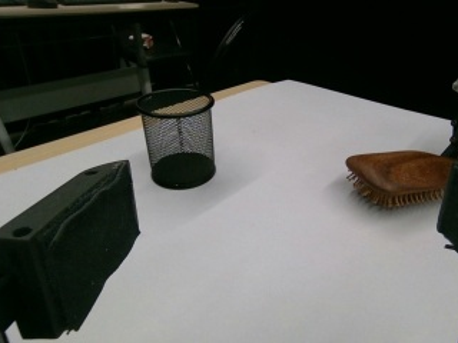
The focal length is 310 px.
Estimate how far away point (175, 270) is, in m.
0.28
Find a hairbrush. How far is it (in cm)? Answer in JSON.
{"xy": [400, 175], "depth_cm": 34.7}
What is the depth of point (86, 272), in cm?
7.1
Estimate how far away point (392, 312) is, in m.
0.25
